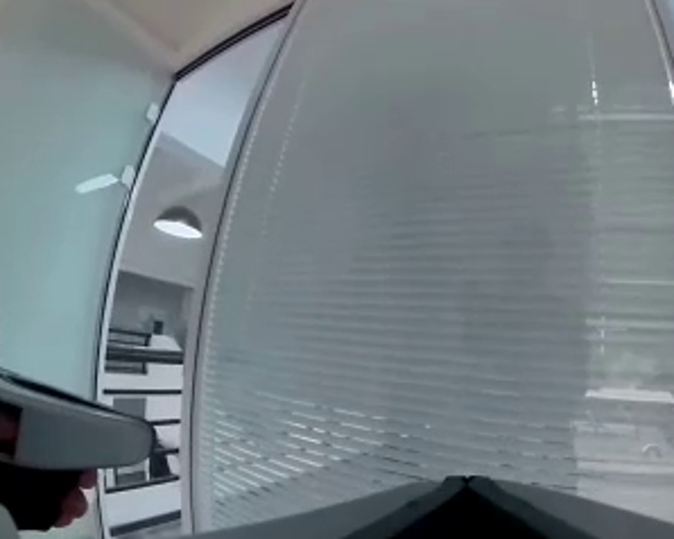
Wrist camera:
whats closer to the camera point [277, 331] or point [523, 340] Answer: point [523, 340]
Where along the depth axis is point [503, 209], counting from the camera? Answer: 44.1 centimeters
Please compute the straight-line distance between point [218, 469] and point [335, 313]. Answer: 47.9 centimeters
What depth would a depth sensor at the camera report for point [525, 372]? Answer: 37.6 centimeters
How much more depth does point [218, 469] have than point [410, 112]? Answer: 14.1 centimeters
